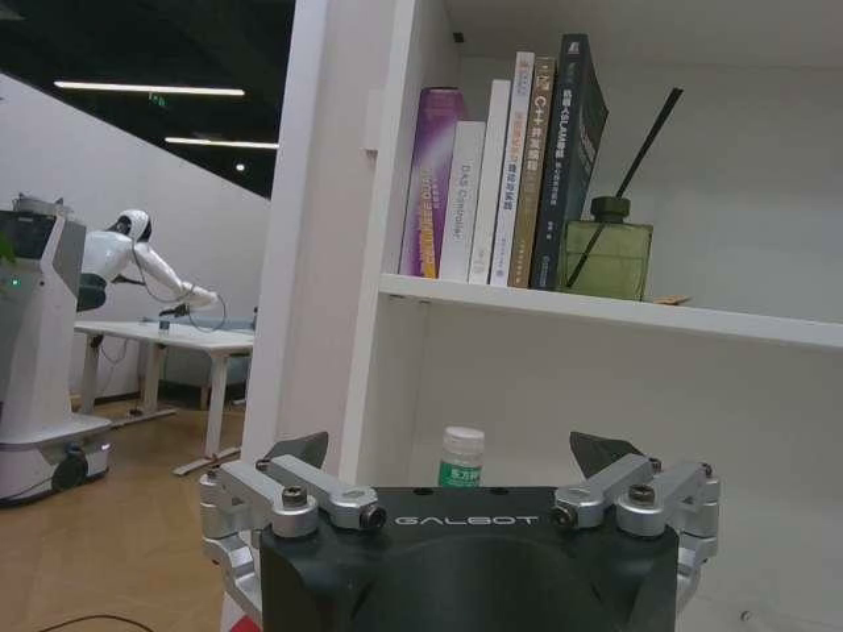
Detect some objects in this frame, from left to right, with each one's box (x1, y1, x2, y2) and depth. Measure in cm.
1. white robot: [0, 196, 219, 506]; 227.5 cm
2. white table: [75, 321, 254, 475]; 297.5 cm
3. book: [399, 88, 465, 279]; 53.9 cm
4. book: [439, 121, 486, 282]; 53.4 cm
5. white bottle: [439, 427, 485, 487]; 49.3 cm
6. book: [469, 79, 511, 284]; 52.2 cm
7. book: [490, 51, 535, 287]; 51.6 cm
8. book: [508, 57, 556, 288]; 51.1 cm
9. book: [531, 34, 609, 290]; 50.9 cm
10. green glass bottle: [557, 196, 652, 300]; 55.2 cm

